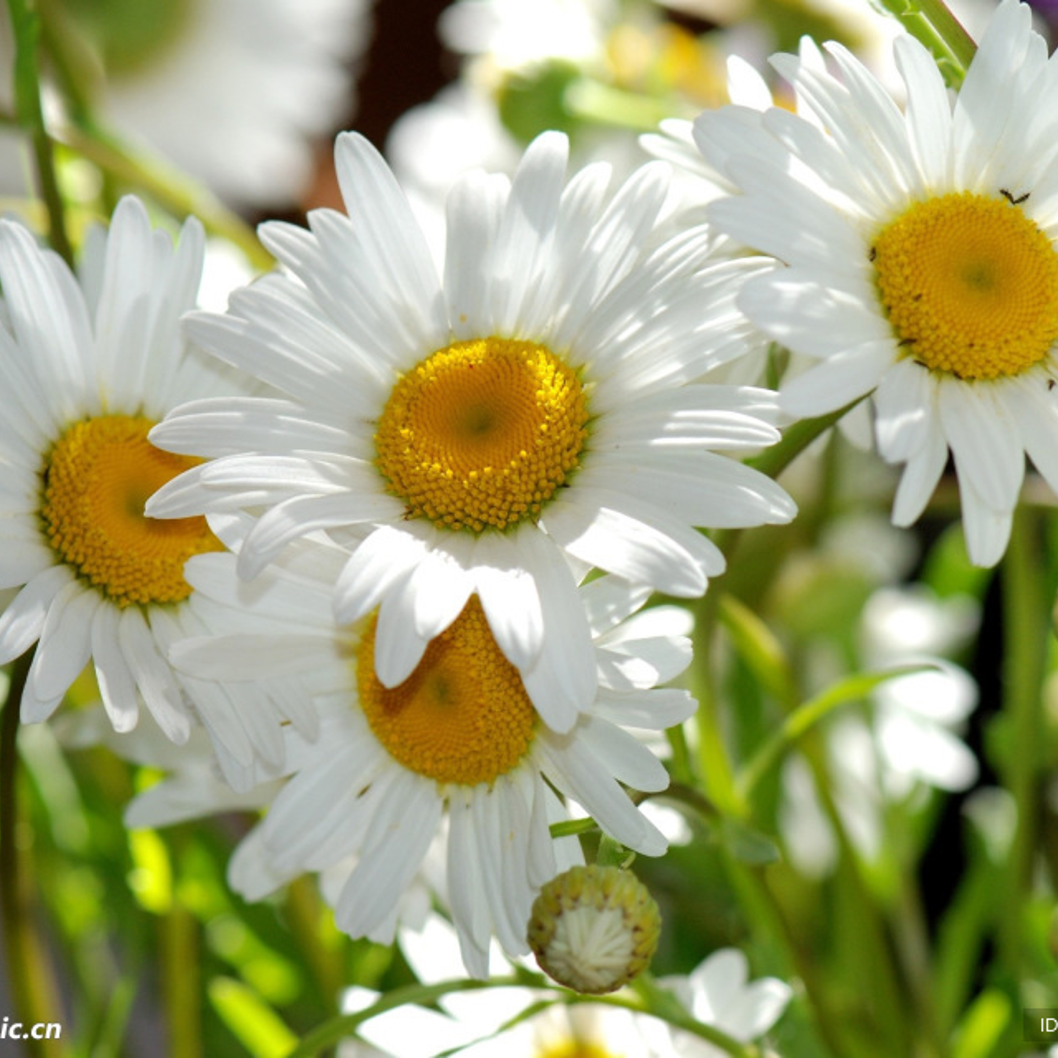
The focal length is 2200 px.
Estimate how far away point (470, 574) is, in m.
0.18
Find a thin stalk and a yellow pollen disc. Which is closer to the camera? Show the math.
Thin stalk: at (1024, 721), depth ≈ 24.6 cm
Yellow pollen disc: at (481, 433), depth ≈ 19.4 cm
Comparison: 19.4 < 24.6
Closer: yellow pollen disc
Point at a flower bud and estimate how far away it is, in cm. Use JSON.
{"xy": [592, 928], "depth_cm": 18.5}
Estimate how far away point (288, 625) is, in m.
0.20
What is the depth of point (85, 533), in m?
0.20
